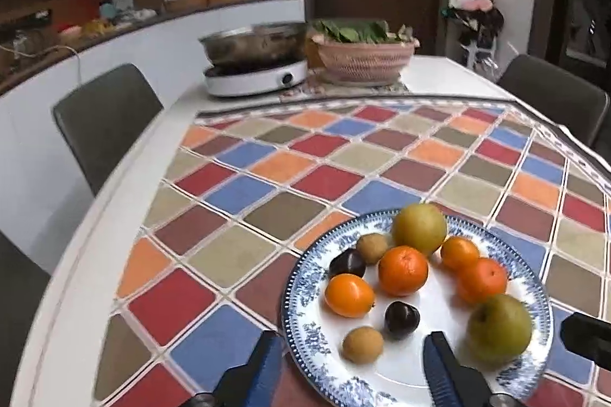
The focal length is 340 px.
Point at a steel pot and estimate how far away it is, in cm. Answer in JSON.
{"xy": [261, 45], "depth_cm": 56.4}
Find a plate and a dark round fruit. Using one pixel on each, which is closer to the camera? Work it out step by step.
Plate: at (387, 393), depth ≈ 20.1 cm
Dark round fruit: at (403, 317), depth ≈ 22.5 cm
Compare the depths: 20.1 < 22.5
Closer: plate
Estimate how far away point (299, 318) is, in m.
0.240
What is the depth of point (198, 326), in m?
0.245
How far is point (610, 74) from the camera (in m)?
1.058
